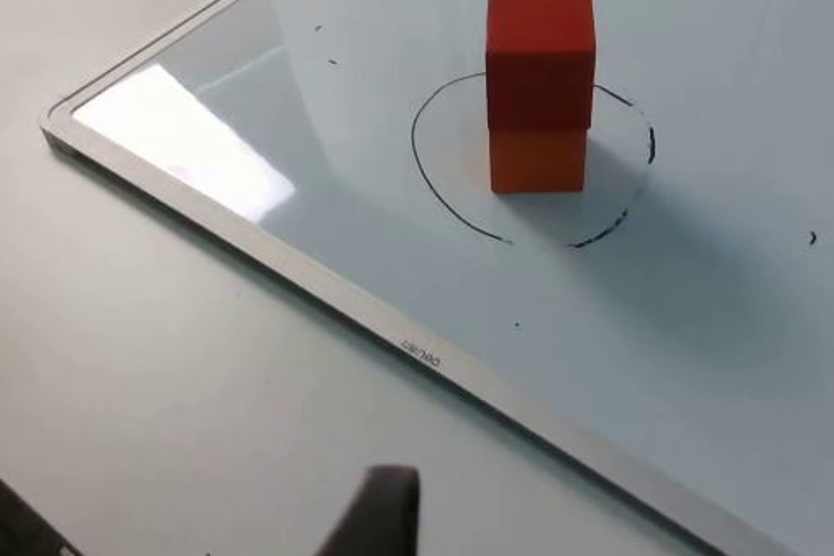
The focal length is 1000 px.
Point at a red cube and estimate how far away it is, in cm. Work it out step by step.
Position in the image: (542, 25)
Endpoints: (488, 88), (593, 88)
Apparent size = 593 − 488 = 105 px
Real size ≈ 4.9 cm
Distance from the camera = focal length × real size / apparent size = 1000 × 4.9 / 105 = 46.7 cm
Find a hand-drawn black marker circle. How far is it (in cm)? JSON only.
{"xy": [650, 164], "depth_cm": 53.5}
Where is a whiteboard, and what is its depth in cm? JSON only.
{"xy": [734, 325], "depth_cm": 46.5}
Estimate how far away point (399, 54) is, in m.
0.61
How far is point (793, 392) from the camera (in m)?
0.44
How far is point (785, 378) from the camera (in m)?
0.45
